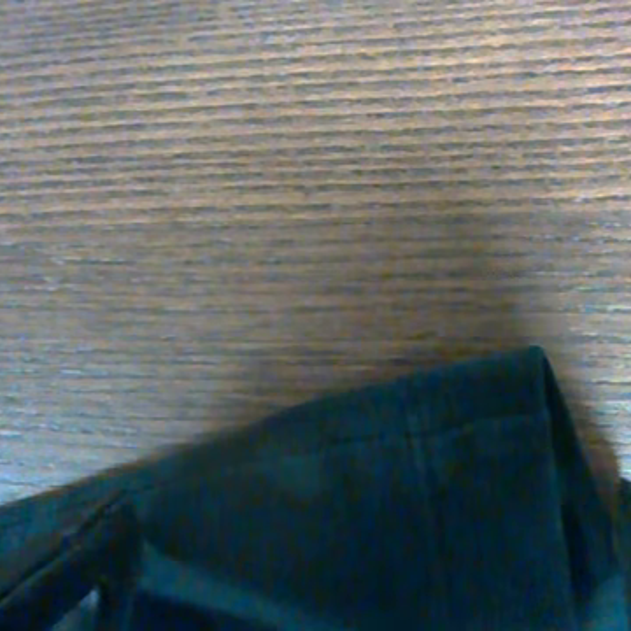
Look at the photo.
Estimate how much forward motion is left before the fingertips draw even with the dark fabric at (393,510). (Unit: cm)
0.6 centimeters

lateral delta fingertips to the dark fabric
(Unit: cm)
0.7 centimeters right

